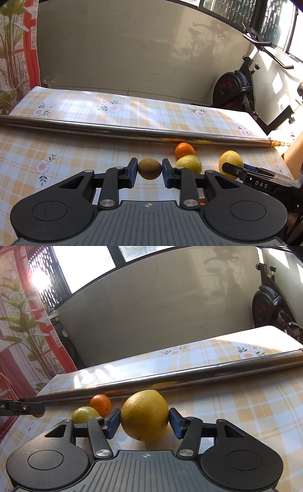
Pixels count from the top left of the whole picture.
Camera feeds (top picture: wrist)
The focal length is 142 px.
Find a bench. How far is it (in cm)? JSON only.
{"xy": [57, 149], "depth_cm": 23.2}
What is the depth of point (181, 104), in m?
0.465
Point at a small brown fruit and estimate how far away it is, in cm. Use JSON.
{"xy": [149, 168], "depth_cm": 13.1}
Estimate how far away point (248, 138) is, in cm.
34.4
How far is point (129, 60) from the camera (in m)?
1.217
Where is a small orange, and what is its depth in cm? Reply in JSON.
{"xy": [184, 149], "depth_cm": 26.4}
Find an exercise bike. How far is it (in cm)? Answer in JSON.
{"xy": [233, 89], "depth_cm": 108.0}
